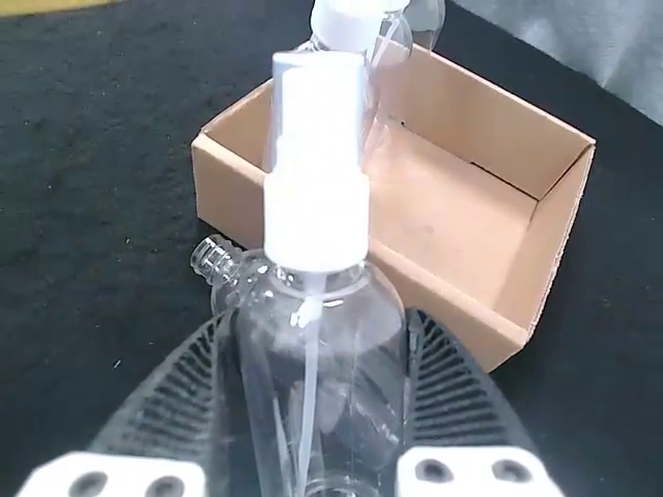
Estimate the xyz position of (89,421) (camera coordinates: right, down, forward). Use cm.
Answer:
(-8.8, 6.6, 17.6)

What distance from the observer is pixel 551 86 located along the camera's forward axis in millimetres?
361

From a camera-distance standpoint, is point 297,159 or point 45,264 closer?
point 297,159

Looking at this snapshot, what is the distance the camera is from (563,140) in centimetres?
25.8

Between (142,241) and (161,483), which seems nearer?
(161,483)

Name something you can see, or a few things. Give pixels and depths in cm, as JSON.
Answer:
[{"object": "box", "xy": [456, 217], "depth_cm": 26.5}]

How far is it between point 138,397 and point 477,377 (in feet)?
0.22

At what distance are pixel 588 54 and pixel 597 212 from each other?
0.17m

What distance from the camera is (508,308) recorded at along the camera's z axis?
0.708ft

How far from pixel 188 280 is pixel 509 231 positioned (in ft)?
0.58

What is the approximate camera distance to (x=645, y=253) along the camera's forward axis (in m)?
0.28

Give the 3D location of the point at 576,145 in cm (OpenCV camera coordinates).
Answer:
(13.5, -5.3, 25.5)

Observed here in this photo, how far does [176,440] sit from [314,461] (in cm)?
4.1

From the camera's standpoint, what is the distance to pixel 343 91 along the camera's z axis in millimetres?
87

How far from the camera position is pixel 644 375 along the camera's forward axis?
23.3 cm

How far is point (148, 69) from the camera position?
0.932 feet

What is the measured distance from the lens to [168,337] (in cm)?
19.9

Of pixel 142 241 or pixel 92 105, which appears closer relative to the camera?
pixel 142 241
